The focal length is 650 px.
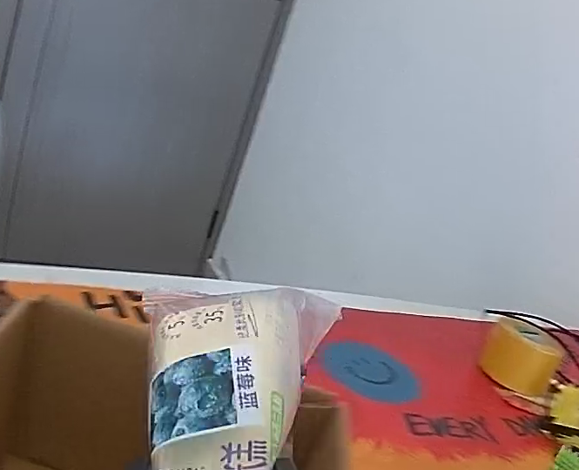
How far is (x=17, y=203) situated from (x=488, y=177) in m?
1.401

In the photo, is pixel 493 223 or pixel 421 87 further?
pixel 421 87

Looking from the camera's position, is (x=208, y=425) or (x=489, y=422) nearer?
(x=208, y=425)

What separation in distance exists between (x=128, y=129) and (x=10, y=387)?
1779 millimetres

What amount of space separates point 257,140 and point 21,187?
76.8cm

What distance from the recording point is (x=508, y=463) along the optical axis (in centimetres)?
48.8

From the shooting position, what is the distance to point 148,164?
205.4 cm

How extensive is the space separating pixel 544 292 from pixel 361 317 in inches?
22.72

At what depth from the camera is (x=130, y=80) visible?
1910mm

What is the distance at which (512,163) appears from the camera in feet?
3.907

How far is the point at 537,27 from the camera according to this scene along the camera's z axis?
3.797 feet

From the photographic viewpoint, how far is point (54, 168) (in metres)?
1.916

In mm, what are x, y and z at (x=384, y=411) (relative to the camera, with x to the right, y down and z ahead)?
(77, 138, 500)

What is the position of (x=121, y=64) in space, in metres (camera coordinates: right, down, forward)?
(-0.494, -0.525, 1.874)

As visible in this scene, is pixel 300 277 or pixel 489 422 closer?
pixel 489 422

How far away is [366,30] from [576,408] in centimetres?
130.4

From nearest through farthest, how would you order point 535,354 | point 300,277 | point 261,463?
point 261,463
point 535,354
point 300,277

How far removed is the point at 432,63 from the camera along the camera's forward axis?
1.421 m

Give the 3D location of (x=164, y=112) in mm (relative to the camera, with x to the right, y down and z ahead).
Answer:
(-384, -391, 2001)

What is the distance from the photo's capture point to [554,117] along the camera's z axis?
1110 mm

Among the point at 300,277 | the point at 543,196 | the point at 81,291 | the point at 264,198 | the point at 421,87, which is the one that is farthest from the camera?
the point at 264,198

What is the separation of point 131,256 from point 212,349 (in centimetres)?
208.1

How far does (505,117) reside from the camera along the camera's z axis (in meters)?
1.215
